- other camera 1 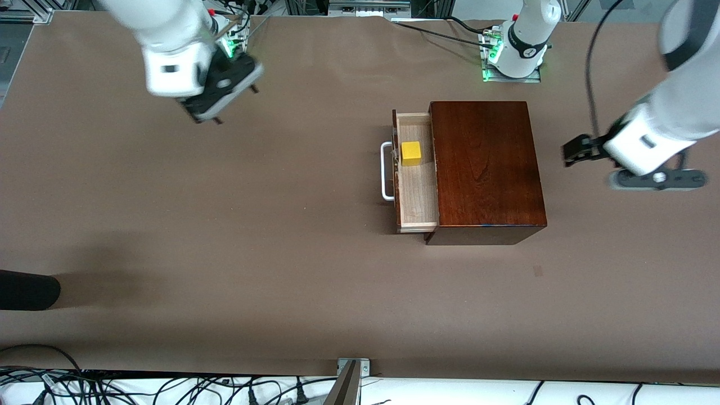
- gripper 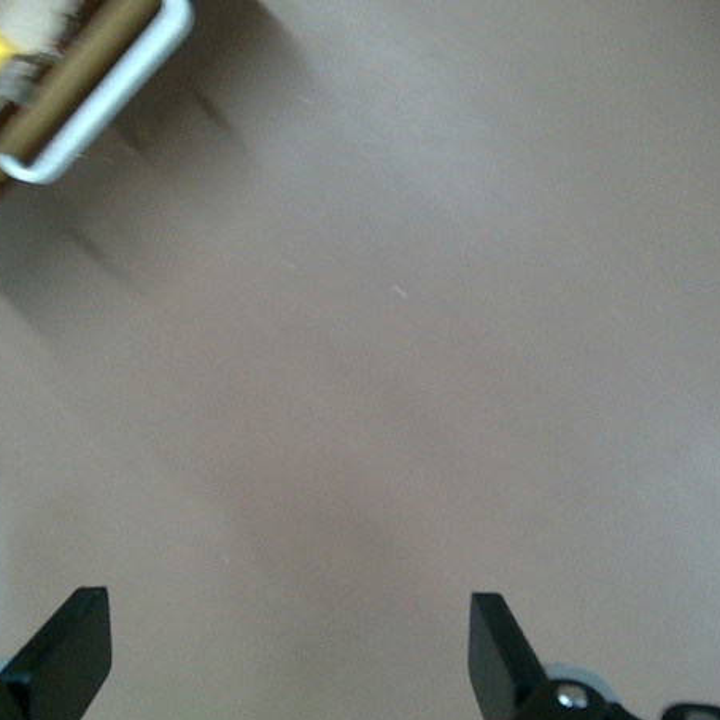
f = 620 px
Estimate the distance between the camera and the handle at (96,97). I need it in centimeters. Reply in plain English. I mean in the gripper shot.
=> Estimated at 43.6 cm.
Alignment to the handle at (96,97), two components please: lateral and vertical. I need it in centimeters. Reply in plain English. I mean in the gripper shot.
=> 15.8 cm left and 23.1 cm up, roughly.
